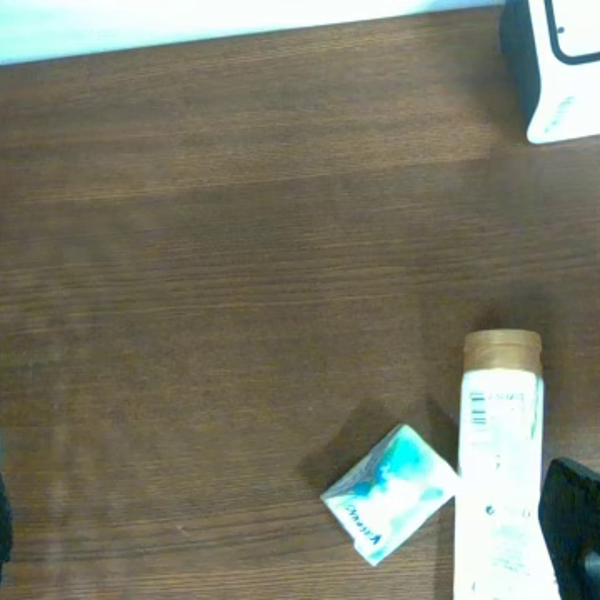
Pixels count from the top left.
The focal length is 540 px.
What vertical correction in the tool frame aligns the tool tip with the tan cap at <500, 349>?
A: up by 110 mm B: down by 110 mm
B
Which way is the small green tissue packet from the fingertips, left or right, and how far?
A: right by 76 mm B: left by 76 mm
A
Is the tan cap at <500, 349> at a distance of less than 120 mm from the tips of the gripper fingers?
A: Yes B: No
B
